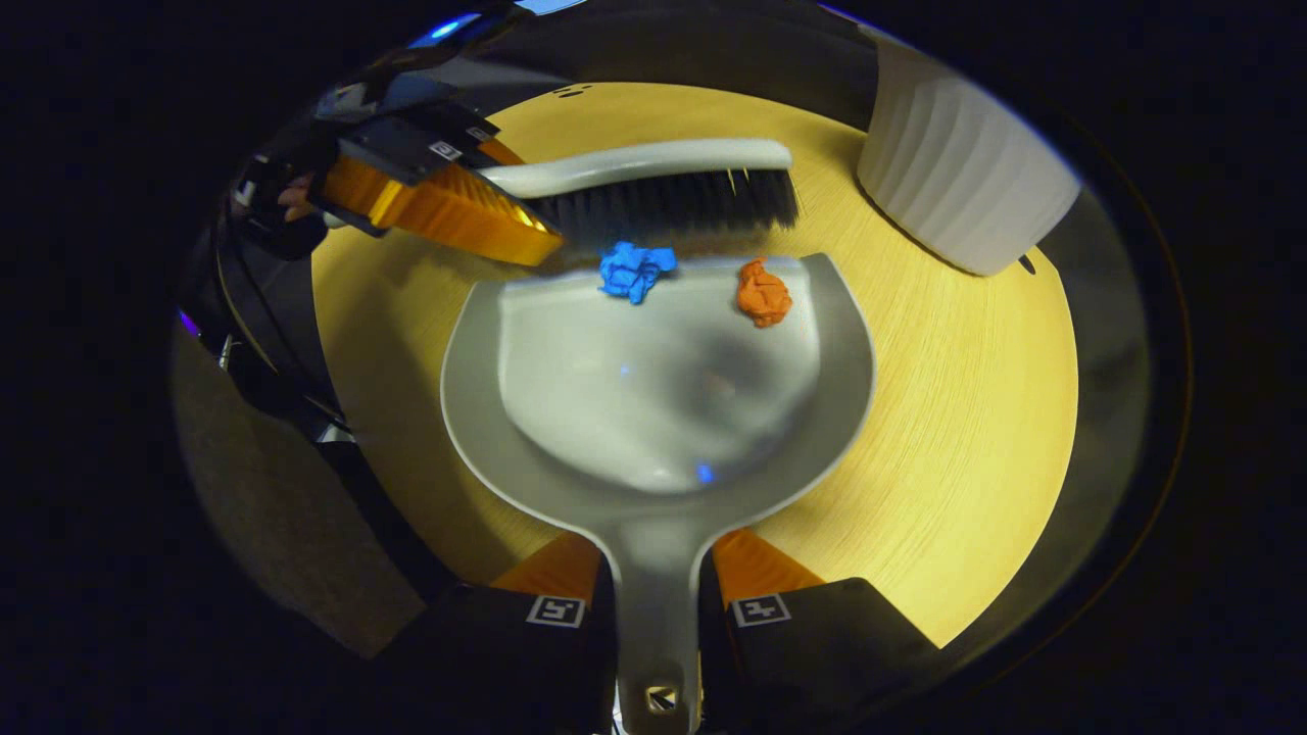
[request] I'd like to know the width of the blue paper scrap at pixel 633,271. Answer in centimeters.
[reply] Something like 3.7 cm.
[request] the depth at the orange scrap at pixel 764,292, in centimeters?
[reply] Depth: 16.8 cm.
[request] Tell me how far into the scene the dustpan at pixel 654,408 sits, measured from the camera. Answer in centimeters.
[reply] Approximately 17.3 cm.
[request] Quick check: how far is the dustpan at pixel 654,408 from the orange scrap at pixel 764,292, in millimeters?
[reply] I'd say 95 mm.
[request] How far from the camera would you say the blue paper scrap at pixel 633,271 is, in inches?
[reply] The depth is 6.8 in.
